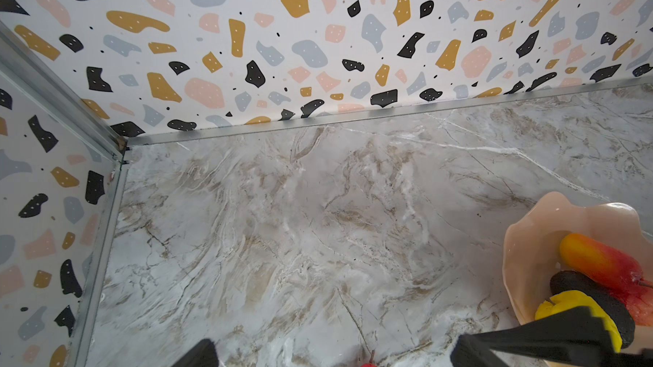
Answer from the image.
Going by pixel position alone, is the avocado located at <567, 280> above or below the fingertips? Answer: above
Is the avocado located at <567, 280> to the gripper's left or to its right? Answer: right
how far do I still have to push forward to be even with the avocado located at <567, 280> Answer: 18cm
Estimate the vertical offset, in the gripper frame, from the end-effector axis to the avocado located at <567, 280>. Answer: down: 13cm
